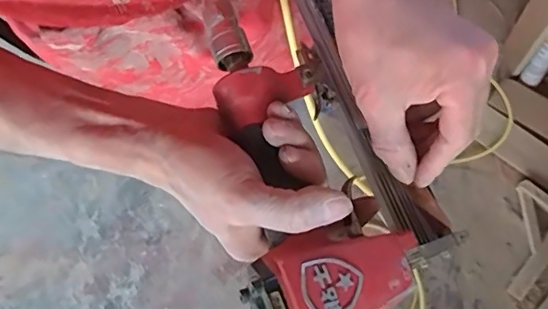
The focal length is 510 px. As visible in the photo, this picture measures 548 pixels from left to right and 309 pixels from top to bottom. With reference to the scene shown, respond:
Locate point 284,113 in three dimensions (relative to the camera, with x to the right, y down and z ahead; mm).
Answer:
(7, -25, 306)

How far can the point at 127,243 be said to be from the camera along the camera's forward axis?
1325mm

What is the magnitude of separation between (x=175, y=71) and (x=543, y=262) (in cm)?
93.6

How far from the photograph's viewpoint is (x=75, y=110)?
12.67 inches

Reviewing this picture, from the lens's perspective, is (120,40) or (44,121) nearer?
(44,121)

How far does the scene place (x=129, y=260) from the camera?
4.295 ft

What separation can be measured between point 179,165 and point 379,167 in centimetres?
13.2

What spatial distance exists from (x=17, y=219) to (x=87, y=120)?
4.078 ft

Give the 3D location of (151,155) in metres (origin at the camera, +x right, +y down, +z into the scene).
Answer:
(-0.071, 0.001, 0.299)

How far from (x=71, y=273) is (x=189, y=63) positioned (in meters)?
0.949

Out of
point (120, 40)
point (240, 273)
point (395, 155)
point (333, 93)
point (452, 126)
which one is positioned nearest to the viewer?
point (452, 126)

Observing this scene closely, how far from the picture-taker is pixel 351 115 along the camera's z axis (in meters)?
0.346

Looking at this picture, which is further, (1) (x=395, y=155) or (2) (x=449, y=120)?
(1) (x=395, y=155)

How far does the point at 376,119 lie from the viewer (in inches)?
11.75

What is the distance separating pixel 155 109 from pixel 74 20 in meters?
0.153

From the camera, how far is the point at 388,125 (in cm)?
29.7

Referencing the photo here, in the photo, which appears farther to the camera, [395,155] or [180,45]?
[180,45]

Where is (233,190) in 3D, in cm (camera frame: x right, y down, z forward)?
(-2.2, 1.9, 27.5)

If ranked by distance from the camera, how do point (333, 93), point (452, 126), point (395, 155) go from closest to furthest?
point (452, 126) → point (395, 155) → point (333, 93)

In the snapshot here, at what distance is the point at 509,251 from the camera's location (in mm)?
1128

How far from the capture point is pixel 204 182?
0.280 metres

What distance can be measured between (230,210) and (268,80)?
0.093m

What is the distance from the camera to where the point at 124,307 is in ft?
4.236
